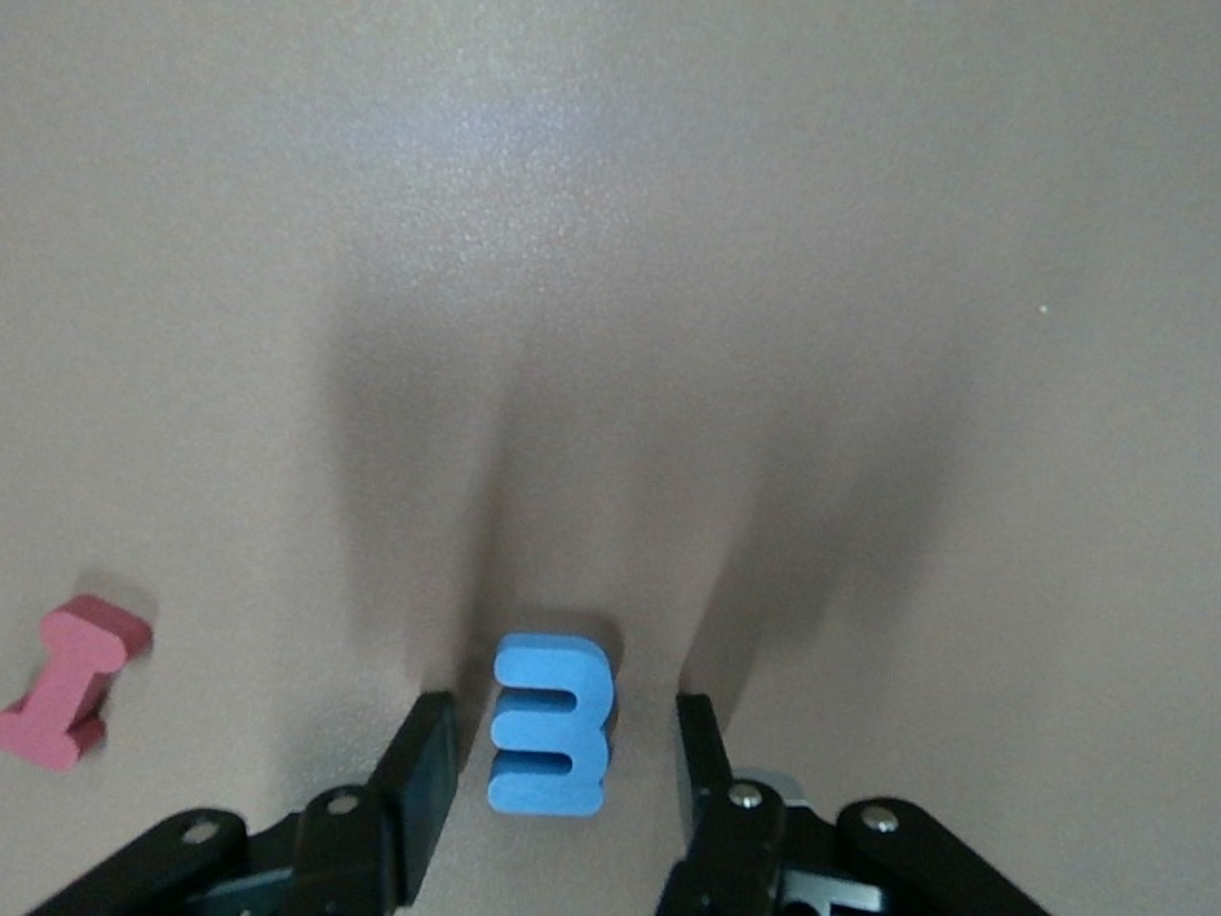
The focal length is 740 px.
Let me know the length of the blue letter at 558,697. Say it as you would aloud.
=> Thirty-eight millimetres
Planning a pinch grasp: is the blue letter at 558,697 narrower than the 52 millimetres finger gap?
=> Yes
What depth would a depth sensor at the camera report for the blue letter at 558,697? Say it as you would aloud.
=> One hundred fifty-six millimetres
